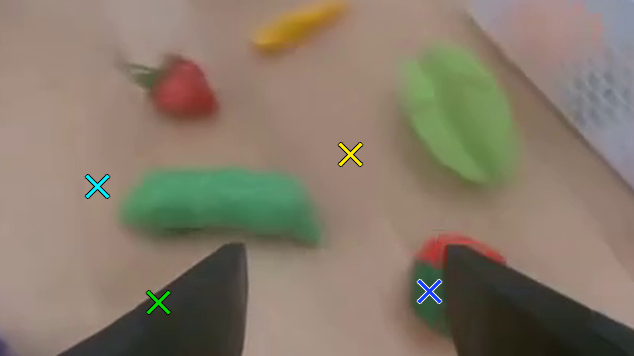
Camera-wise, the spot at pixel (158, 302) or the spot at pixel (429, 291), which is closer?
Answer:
the spot at pixel (158, 302)
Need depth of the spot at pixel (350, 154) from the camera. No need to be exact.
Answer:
about 278 millimetres
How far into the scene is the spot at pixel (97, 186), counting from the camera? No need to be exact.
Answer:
about 261 millimetres
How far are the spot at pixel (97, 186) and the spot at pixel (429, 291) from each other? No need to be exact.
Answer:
about 170 millimetres
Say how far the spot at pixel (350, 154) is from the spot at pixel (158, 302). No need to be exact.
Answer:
about 211 millimetres
